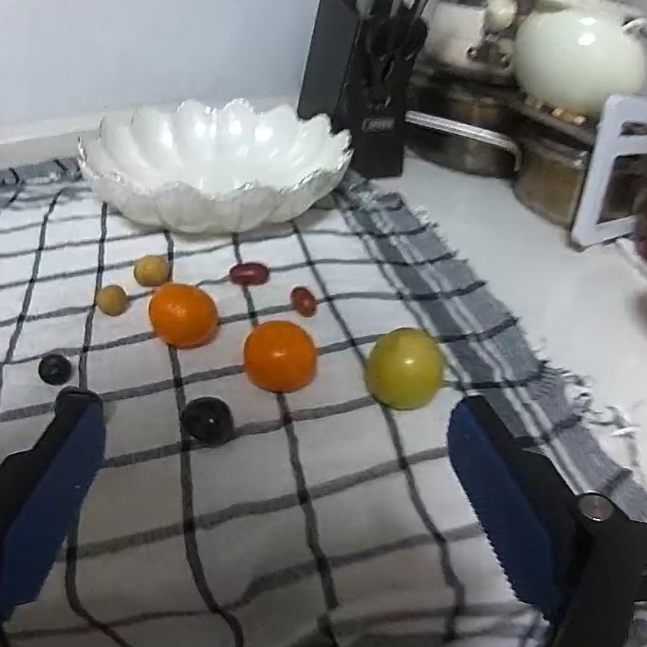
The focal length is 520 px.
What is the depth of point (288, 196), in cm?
44.0
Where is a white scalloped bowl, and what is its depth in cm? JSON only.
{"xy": [196, 166], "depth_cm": 60.6}
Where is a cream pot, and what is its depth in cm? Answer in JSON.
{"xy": [576, 50], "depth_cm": 42.5}
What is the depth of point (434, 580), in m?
0.199
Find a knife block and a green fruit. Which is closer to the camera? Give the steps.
Knife block: pixel (359, 61), depth ≈ 53.6 cm
Green fruit: pixel (405, 365), depth ≈ 28.7 cm
Depths: 28.7 < 53.6
Closer to the camera: green fruit
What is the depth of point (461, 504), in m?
0.239
